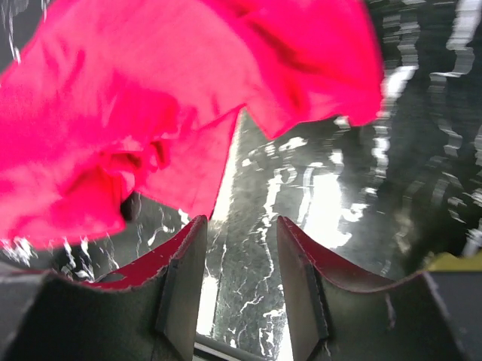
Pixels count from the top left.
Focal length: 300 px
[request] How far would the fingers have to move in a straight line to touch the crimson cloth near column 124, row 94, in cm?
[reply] ~19.5 cm.
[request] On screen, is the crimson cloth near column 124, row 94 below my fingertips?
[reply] No.
